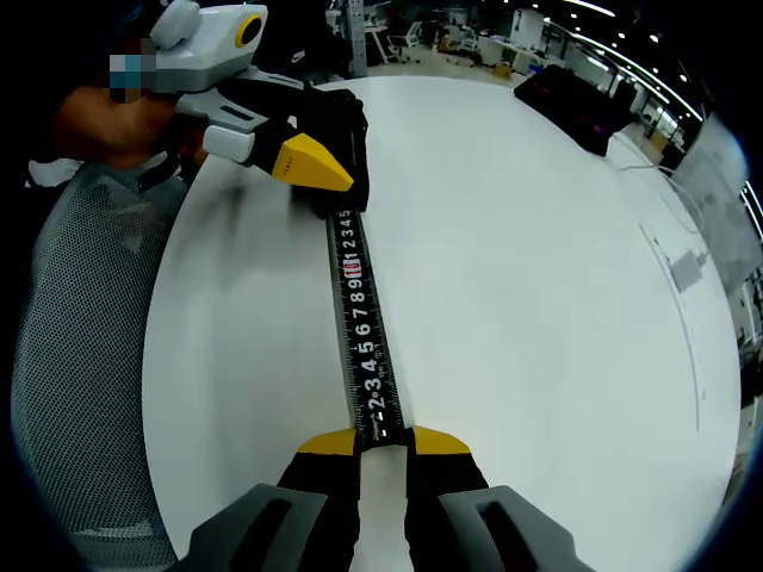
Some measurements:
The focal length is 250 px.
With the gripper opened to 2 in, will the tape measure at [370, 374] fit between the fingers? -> yes
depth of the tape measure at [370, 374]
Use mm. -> around 115 mm
